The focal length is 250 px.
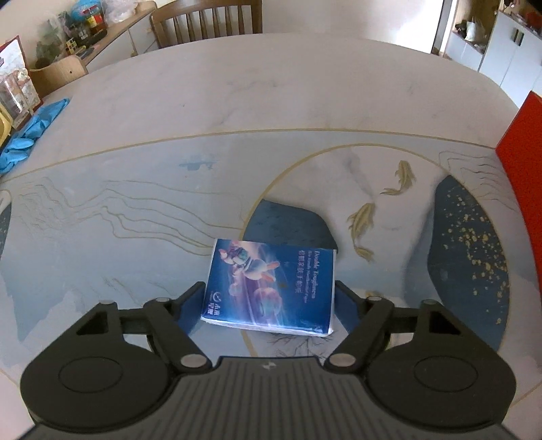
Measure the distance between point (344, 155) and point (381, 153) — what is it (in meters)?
0.040

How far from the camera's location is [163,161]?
0.765 ft

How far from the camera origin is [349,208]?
19.6 centimetres

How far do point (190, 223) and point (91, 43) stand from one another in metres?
0.812

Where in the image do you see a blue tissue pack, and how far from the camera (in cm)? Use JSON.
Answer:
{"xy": [271, 284], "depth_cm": 13.5}

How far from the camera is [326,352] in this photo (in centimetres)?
14.6

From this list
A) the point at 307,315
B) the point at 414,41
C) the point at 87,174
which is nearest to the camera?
the point at 307,315

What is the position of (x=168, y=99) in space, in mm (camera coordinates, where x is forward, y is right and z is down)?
(290, -134, -168)

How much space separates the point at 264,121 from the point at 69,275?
250 millimetres

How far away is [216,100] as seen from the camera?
276 millimetres

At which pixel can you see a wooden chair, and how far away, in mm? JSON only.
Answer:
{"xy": [206, 20], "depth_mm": 754}

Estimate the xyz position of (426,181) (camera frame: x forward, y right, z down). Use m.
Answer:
(0.205, 0.150, -0.042)

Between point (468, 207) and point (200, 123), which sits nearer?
point (468, 207)

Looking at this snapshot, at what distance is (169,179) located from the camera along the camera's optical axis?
22.1 cm

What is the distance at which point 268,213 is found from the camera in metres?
0.198

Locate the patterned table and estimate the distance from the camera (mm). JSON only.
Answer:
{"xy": [169, 202], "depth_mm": 208}

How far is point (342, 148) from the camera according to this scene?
0.227 meters

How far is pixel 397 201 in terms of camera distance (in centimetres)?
19.6

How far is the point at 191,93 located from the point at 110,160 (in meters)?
0.137

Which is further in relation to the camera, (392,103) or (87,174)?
(392,103)
